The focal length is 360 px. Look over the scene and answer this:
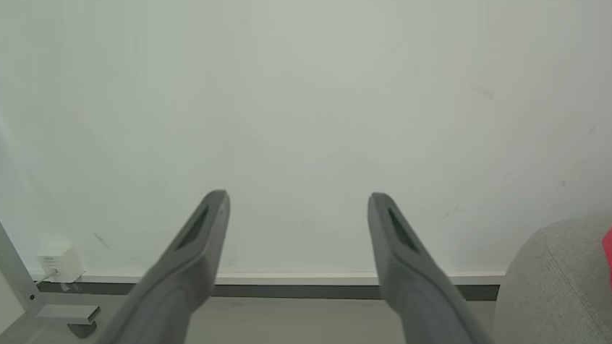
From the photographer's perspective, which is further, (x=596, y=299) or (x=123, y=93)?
(x=123, y=93)

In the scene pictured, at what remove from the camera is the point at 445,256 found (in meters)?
0.713

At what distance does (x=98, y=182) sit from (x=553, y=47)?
3.060ft

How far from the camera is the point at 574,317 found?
0.990 ft

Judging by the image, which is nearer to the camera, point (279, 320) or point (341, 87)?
point (341, 87)

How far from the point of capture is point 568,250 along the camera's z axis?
358mm

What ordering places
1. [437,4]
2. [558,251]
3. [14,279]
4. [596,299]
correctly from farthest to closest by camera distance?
[14,279], [437,4], [558,251], [596,299]

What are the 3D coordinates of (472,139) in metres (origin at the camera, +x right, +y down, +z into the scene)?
(0.286, -0.055, 0.608)

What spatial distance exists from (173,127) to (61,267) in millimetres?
535

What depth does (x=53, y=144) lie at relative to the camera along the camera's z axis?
0.793 m

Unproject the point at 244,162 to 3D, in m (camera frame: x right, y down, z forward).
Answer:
(-0.127, -0.018, 0.714)

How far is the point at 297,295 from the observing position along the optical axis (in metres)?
0.827

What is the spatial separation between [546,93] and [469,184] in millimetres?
190

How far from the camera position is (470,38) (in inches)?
21.52

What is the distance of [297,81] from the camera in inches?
24.69

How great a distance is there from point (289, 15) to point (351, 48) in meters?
0.116

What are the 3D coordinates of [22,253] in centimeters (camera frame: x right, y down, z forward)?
(-82.3, 23.5, 97.7)

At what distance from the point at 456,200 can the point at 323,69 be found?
0.347 meters

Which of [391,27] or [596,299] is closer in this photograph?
[596,299]

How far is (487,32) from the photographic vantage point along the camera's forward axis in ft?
1.766

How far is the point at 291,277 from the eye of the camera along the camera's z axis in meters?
0.804

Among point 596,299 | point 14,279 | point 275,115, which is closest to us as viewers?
point 596,299

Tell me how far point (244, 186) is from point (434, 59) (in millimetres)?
433
